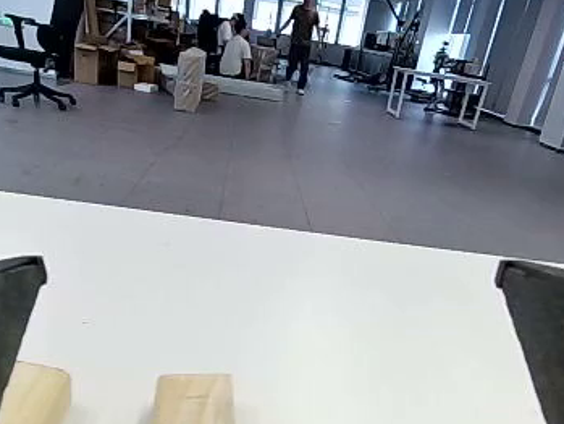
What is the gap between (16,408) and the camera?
18.5 centimetres

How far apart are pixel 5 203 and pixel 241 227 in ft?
0.66

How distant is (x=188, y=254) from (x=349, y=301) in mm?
131

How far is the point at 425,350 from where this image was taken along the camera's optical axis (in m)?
0.31

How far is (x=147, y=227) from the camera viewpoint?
0.42m

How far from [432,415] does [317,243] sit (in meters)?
0.22

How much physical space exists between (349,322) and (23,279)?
265 millimetres

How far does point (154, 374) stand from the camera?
0.805 feet

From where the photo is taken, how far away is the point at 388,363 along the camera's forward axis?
0.950 feet

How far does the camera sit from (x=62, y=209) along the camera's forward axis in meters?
0.42

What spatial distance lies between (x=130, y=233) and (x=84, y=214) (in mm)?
51

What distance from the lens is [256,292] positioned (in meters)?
0.34

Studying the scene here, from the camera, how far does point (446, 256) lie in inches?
18.57

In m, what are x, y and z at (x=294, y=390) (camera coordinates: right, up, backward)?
(0.007, -0.094, -0.251)

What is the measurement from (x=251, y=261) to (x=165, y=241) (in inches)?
2.89

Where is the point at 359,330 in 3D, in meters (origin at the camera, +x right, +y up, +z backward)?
(0.051, -0.078, -0.319)

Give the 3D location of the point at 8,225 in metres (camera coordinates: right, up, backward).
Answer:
(-0.211, -0.011, -0.375)

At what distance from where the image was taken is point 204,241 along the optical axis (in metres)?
0.41
